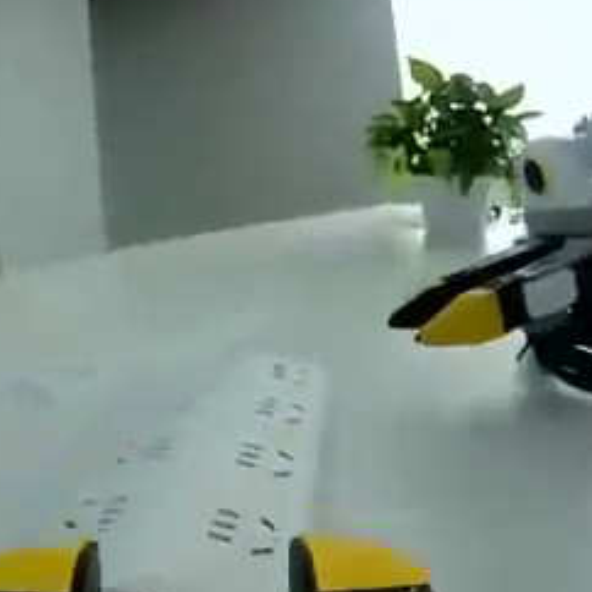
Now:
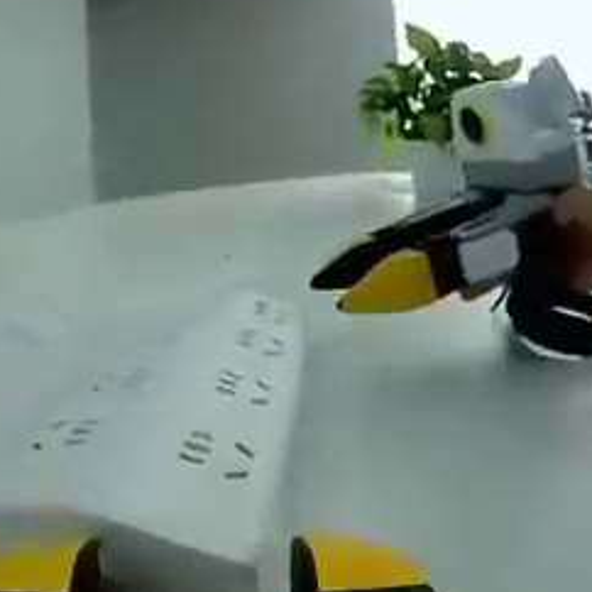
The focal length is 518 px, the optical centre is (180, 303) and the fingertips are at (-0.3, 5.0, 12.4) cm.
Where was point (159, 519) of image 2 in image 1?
[188, 591]
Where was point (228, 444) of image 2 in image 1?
[253, 518]
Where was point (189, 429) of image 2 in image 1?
[214, 501]
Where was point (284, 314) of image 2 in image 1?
[305, 372]
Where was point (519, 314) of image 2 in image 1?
[547, 353]
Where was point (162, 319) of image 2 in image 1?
[181, 377]
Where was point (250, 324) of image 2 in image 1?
[269, 386]
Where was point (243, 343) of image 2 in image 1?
[265, 408]
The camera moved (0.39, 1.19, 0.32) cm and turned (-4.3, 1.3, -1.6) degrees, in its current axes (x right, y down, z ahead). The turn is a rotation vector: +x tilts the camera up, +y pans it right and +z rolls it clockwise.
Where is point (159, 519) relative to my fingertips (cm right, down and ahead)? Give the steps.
In image 1: (188, 591)
Lens distortion: too large to triangulate
Estimated depth ≈ 12.2 cm
Right of the camera ≈ -0.5 cm
Down from the camera ≈ 5.4 cm
Offset = (right, down, depth) - fingertips = (-0.5, 5.4, 12.2) - (-0.3, 5.0, 12.4) = (-0.2, 0.4, -0.2) cm
Between the fingers? yes
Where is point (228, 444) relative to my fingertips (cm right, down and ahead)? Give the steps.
In image 1: (253, 518)
Lens distortion: too large to triangulate
Estimated depth ≈ 15.8 cm
Right of the camera = (x - centre x) * depth / focal length = (228 - 180) * 15.8 / 518 = 1.5 cm
Down from the camera = (y - centre y) * depth / focal length = (444 - 303) * 15.8 / 518 = 4.3 cm
Offset = (right, down, depth) - fingertips = (1.5, 4.3, 15.8) - (-0.3, 5.0, 12.4) = (1.8, -0.7, 3.4) cm
Between the fingers? no
